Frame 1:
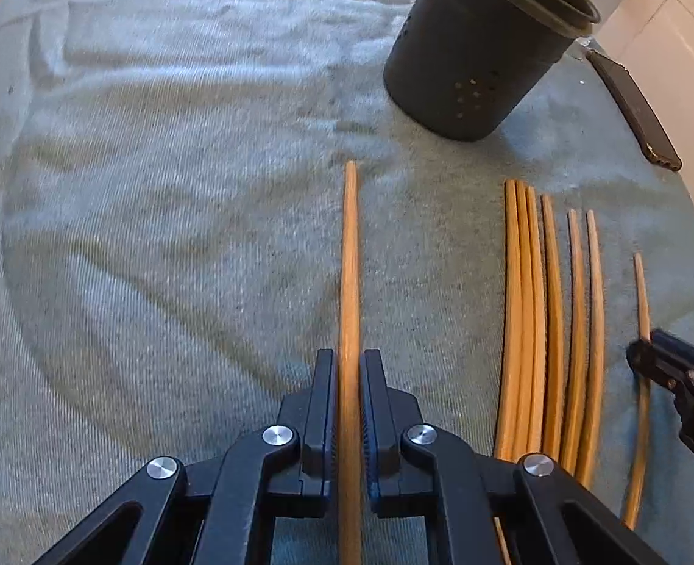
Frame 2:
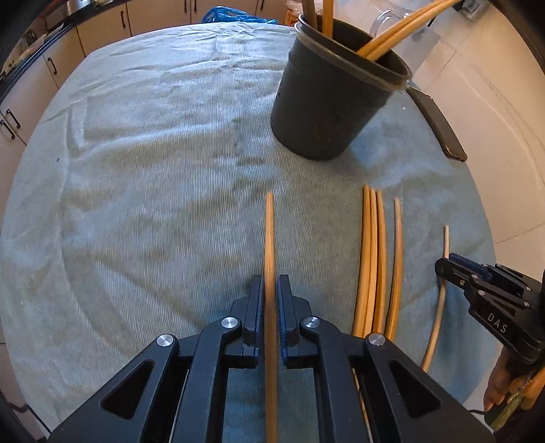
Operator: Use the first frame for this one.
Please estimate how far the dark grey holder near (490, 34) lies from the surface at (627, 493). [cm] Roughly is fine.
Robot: 24 centimetres
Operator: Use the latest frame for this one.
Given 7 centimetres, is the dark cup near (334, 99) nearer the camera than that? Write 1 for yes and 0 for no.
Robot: 0
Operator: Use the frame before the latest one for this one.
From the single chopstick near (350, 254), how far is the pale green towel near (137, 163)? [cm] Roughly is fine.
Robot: 10 centimetres
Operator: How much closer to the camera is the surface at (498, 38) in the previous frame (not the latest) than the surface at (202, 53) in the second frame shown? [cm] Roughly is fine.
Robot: 8 centimetres
